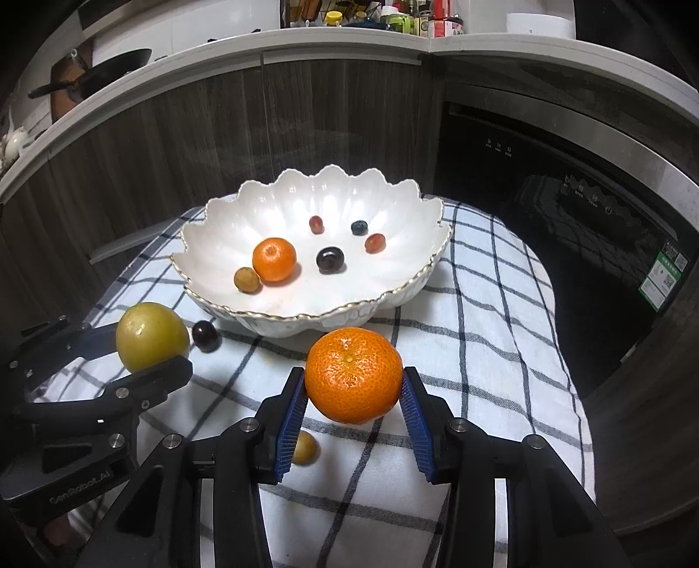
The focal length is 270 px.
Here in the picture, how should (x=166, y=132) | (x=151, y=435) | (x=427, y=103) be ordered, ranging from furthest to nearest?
(x=427, y=103)
(x=166, y=132)
(x=151, y=435)

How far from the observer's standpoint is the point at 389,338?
22.8 cm

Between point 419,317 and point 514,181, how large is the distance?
356 mm

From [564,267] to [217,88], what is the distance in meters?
0.722

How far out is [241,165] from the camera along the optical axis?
0.506m

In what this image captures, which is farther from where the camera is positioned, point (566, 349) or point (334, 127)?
point (334, 127)

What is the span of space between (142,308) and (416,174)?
69.6cm

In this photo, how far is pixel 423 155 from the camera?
60.7cm

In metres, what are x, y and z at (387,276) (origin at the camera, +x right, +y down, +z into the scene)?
(0.035, -0.025, 0.272)

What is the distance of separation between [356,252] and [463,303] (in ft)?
0.436

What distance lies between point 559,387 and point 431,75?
2.221ft

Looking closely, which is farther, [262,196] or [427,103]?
[427,103]

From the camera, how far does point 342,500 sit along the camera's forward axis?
13.5 cm

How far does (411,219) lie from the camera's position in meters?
0.300

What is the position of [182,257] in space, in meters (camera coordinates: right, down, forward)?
(-0.165, -0.043, 0.222)

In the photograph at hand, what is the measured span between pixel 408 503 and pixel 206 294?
22.5 centimetres

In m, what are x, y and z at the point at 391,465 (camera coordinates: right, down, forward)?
(0.025, 0.106, 0.151)

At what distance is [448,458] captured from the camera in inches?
2.55

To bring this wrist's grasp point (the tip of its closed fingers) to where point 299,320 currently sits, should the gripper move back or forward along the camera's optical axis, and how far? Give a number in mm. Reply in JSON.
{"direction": "forward", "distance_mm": 44}

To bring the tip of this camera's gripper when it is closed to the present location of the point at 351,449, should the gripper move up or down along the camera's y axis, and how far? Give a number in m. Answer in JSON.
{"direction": "down", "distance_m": 0.062}

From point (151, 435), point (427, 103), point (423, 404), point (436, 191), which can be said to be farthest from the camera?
point (436, 191)

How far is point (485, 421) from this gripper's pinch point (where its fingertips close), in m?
0.112

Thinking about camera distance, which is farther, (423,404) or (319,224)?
(319,224)

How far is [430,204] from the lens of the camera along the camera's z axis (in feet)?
0.904

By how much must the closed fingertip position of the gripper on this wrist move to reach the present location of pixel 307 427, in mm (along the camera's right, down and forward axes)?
(-33, 52, 43)

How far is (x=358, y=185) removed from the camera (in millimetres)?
348

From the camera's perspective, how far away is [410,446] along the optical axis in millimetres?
160
